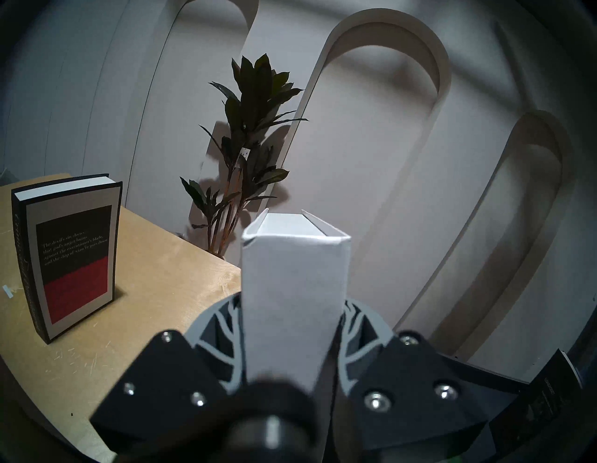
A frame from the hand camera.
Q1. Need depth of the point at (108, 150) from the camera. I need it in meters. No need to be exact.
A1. 1.7 m

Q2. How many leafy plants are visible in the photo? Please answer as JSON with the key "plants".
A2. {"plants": 1}

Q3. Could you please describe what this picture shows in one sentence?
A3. A gripper holds a white box in front of a wooden table with a book standing on it, with a leafy plant and a pale wall with arched recesses behind.

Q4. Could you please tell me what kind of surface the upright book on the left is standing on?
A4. It is standing on a light wooden tabletop.

